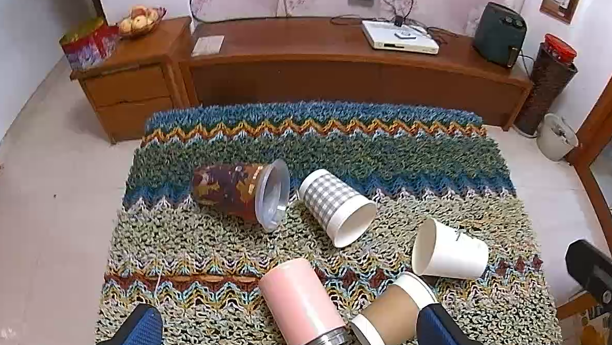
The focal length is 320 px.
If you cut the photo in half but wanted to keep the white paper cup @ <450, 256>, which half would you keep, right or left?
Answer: right
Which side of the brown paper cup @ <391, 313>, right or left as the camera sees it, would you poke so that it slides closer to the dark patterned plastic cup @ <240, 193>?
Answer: right
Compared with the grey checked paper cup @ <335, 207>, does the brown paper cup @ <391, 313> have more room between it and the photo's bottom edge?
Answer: no
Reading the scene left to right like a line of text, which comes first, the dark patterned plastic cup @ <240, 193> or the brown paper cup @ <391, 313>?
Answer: the dark patterned plastic cup
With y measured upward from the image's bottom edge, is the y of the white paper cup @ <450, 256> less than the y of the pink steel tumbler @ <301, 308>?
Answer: no
